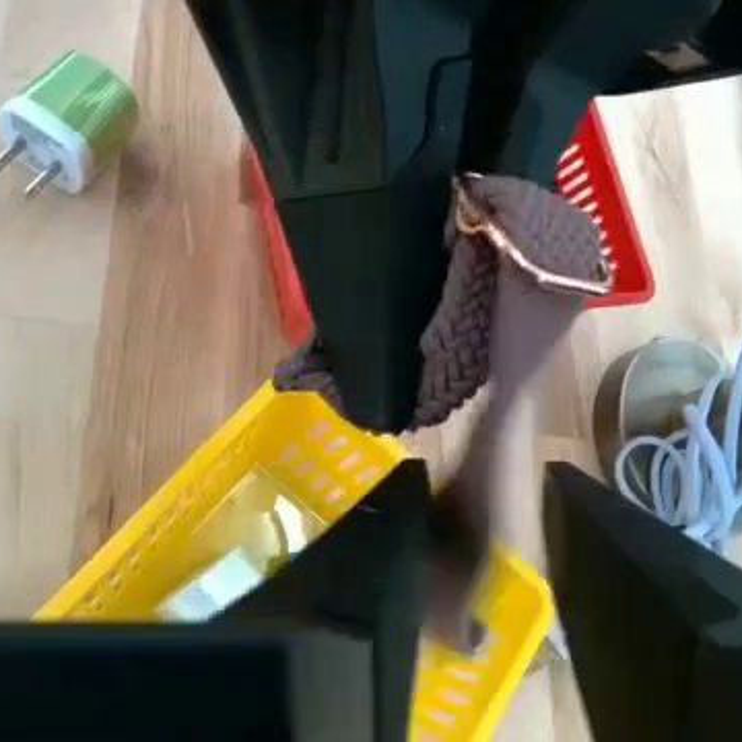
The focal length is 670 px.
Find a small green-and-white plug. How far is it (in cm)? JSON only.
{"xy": [66, 122], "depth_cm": 21.4}
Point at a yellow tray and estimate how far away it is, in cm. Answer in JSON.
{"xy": [287, 435], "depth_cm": 21.8}
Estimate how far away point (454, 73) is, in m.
0.086
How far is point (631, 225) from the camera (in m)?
0.277
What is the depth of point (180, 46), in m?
0.275
